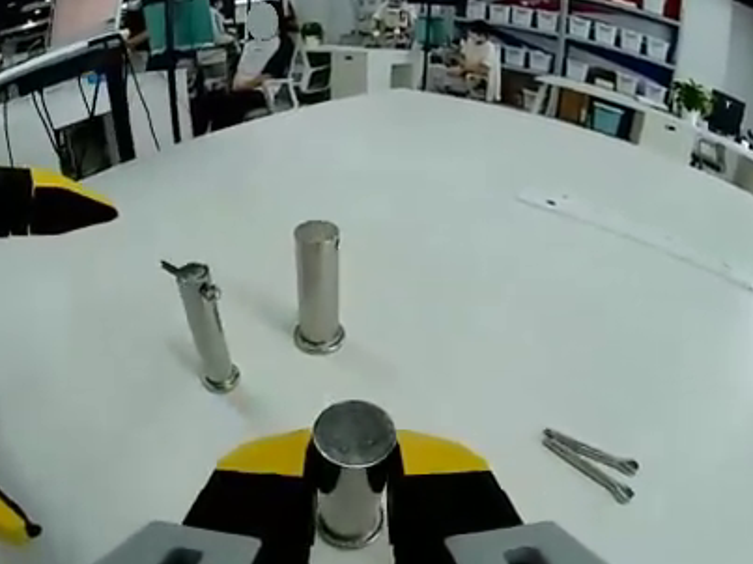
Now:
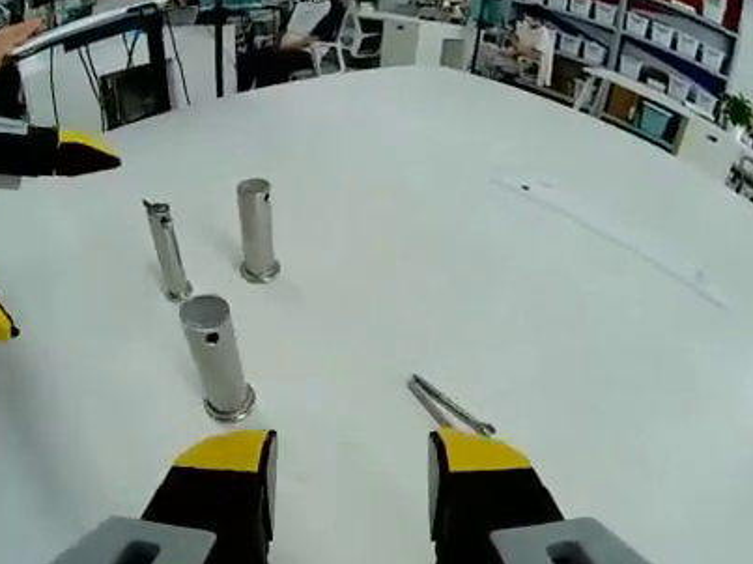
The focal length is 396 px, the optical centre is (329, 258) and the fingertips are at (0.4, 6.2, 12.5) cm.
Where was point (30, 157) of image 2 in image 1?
out of view
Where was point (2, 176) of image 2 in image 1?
out of view
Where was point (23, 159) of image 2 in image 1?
out of view
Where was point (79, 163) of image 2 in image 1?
[61, 216]
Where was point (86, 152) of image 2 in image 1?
[70, 200]
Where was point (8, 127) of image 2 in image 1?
out of view
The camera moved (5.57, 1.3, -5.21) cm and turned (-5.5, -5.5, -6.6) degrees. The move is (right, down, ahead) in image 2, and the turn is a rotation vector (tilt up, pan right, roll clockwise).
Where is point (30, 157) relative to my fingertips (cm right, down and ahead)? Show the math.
Match in image 1: out of view, so can't triangulate
Depth by eye ≈ 18.5 cm
Right of the camera ≈ -18.2 cm
Down from the camera ≈ -6.2 cm
Offset = (right, down, depth) − fingertips = (-18.2, -6.2, 18.5) − (0.4, 6.2, 12.5) = (-18.6, -12.4, 6.0) cm
Would closing now pinch that exact spot? no
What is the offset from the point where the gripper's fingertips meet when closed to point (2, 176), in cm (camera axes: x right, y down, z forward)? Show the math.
Match in image 1: out of view, so can't triangulate
Depth by eye ≈ 18.0 cm
Right of the camera ≈ -20.4 cm
Down from the camera ≈ -5.2 cm
Offset = (right, down, depth) − fingertips = (-20.4, -5.2, 18.0) − (0.4, 6.2, 12.5) = (-20.8, -11.4, 5.5) cm
Would closing now pinch that exact spot? no
